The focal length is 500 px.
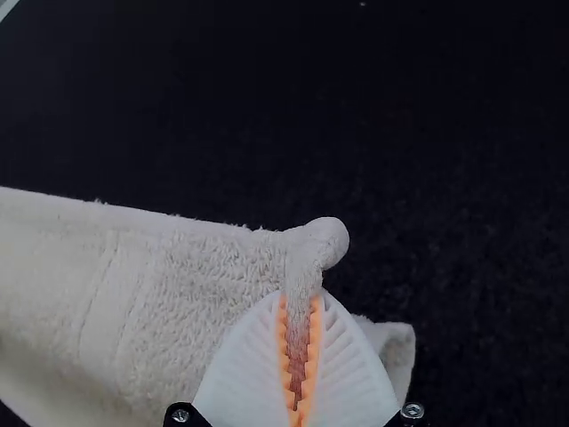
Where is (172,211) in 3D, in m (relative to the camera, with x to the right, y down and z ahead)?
(-0.067, -0.006, 0.273)

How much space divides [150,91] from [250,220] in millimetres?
161

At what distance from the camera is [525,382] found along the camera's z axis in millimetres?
164

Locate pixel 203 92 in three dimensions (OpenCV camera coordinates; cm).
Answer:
(-6.0, -8.8, 32.1)

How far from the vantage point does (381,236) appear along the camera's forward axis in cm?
22.1

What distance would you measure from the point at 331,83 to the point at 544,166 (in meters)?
0.137

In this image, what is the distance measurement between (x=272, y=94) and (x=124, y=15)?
0.867ft

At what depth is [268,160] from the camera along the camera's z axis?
0.268 m

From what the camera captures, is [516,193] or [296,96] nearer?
[516,193]

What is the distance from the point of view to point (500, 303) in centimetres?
18.5

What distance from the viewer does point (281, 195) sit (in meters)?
0.252

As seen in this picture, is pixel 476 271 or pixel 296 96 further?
pixel 296 96

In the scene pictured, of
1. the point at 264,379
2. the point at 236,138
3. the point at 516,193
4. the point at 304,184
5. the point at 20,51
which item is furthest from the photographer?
the point at 20,51

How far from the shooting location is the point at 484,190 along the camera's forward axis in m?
0.214

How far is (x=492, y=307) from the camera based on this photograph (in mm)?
186

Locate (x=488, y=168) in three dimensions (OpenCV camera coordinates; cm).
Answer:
(9.5, -2.6, 21.9)

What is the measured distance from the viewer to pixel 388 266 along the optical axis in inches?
8.36

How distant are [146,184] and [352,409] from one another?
9.45 inches

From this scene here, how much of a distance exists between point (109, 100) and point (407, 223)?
0.263 meters

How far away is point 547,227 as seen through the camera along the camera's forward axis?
194 millimetres

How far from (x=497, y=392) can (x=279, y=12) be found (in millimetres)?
302

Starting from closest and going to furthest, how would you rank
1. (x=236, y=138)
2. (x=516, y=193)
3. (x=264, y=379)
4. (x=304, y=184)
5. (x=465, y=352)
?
(x=264, y=379)
(x=465, y=352)
(x=516, y=193)
(x=304, y=184)
(x=236, y=138)

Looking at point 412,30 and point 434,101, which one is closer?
point 434,101
